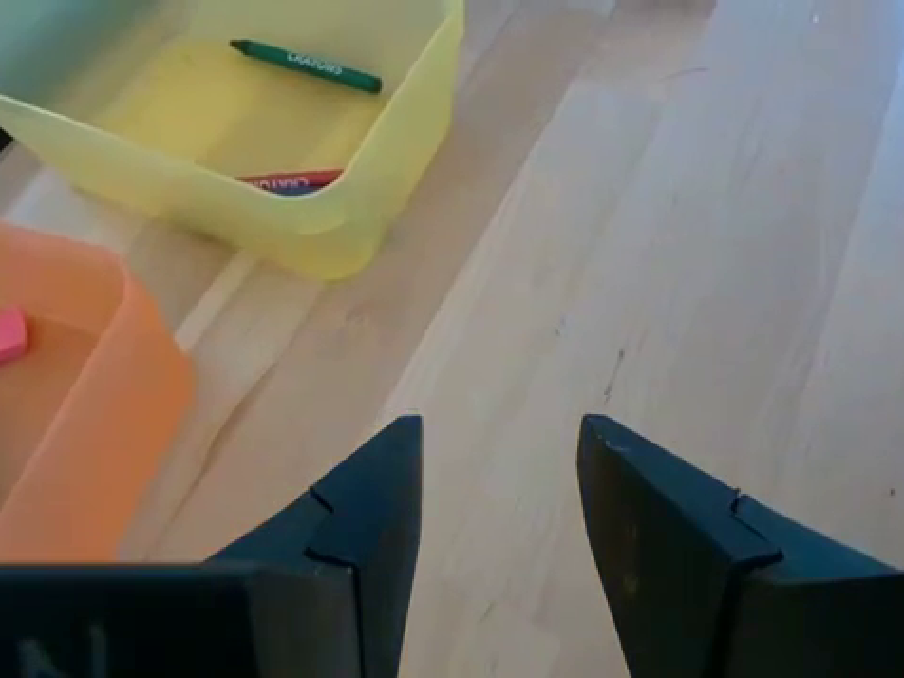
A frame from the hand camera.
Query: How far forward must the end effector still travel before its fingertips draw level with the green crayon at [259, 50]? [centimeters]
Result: Something like 25.6 centimeters.
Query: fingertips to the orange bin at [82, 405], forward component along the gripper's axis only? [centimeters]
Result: Looks like 7.2 centimeters.
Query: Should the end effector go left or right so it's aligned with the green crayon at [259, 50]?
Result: Left, I think.
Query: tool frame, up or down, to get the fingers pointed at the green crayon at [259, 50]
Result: You'd move up.
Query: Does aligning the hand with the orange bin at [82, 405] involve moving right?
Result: No.
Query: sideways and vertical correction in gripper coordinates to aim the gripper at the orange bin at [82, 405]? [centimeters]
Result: The gripper should go 12.0 centimeters to the left and 2.4 centimeters down.
